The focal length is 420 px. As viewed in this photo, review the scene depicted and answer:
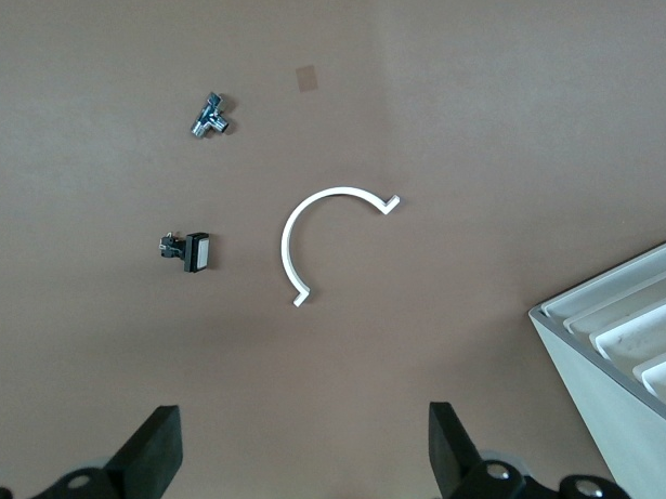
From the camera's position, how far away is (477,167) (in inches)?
21.50

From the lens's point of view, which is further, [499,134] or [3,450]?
[3,450]

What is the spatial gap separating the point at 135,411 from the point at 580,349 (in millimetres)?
605

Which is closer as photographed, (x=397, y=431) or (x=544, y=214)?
(x=544, y=214)

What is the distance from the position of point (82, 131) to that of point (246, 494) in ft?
1.899

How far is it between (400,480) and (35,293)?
603 millimetres

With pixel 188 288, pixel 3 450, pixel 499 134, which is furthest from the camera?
pixel 3 450

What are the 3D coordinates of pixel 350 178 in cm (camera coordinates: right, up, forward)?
(2.3, 9.4, 55.4)

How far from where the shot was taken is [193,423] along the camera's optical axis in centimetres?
62.4

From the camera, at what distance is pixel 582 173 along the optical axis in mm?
543

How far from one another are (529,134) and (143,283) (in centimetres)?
55.6

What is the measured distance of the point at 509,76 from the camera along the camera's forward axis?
52.5cm

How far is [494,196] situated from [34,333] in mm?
680

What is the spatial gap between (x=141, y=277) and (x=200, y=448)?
27.6cm

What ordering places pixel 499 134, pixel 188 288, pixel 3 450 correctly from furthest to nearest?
pixel 3 450 → pixel 188 288 → pixel 499 134

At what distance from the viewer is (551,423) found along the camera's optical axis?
0.607 meters

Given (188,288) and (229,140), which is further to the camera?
(188,288)

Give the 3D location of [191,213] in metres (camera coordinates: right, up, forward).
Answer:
(-0.192, 0.048, 0.569)

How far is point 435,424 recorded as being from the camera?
136mm

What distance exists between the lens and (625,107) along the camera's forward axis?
0.527 meters

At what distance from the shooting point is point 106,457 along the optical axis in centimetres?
63.9

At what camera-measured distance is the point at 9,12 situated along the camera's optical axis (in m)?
0.531

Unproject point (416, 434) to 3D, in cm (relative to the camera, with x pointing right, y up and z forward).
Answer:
(12.3, -27.4, 61.6)
